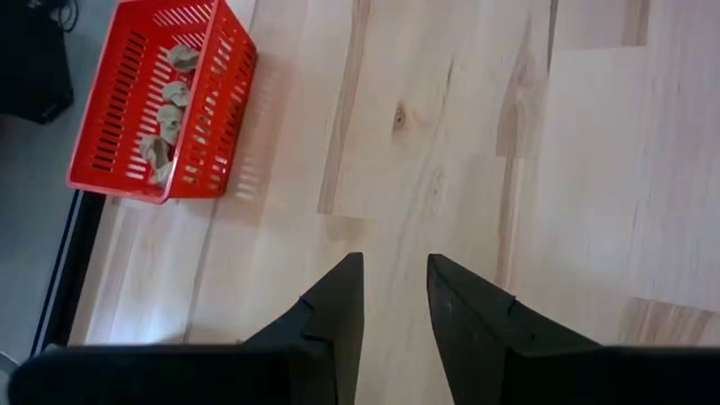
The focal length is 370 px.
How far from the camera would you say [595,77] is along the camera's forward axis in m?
0.193

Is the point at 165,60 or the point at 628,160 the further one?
the point at 165,60

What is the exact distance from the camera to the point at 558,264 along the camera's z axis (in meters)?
0.185

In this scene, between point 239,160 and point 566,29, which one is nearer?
point 566,29

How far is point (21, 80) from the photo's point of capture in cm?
172.0

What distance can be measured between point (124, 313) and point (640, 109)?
15.25 inches

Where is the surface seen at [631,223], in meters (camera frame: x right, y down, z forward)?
(0.131, 0.008, 0.176)

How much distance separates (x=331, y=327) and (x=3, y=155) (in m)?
2.934

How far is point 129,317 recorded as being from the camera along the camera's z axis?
0.300m

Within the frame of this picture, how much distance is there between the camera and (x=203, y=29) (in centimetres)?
28.6

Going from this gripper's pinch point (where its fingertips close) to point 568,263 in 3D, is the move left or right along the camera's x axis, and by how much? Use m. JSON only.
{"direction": "right", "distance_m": 0.094}

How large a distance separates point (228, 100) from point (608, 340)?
0.899 feet

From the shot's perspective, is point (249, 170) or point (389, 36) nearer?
point (389, 36)

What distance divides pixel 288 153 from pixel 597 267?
0.202 metres

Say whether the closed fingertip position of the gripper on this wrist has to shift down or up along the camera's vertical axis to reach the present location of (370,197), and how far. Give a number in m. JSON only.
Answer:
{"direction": "up", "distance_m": 0.024}

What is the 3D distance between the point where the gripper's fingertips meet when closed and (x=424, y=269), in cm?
10.7

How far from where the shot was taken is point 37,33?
1.940 metres

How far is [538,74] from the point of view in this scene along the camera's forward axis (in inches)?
8.08

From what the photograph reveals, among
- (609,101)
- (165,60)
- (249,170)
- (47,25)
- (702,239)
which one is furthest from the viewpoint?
(47,25)

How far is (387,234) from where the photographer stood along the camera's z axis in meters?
0.224

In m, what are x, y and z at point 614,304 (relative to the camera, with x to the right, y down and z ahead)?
(0.120, 0.047, 0.173)

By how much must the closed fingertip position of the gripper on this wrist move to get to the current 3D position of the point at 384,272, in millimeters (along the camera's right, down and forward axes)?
(3, 21, 111)

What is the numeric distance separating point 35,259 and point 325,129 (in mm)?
2266

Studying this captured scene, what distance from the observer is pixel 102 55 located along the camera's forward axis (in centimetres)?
27.6

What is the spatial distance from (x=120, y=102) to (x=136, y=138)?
30mm

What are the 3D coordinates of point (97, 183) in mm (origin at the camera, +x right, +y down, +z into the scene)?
(-200, -17, 271)

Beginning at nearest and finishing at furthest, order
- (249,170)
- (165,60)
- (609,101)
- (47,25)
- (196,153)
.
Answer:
(609,101), (196,153), (249,170), (165,60), (47,25)
